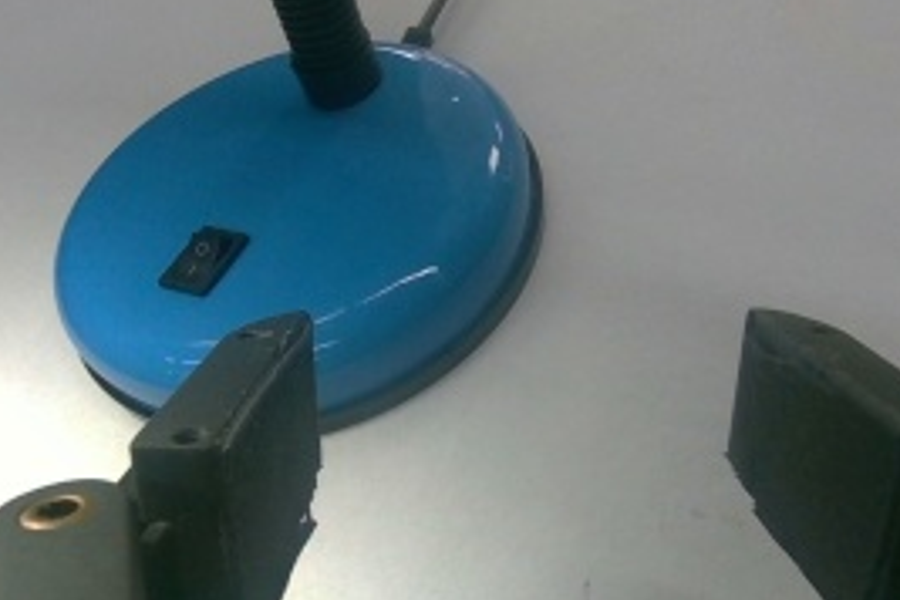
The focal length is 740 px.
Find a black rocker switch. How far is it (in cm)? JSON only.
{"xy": [207, 257], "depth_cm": 18.3}
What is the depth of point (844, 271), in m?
0.179
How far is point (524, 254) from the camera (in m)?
0.191
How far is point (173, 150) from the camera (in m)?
0.215
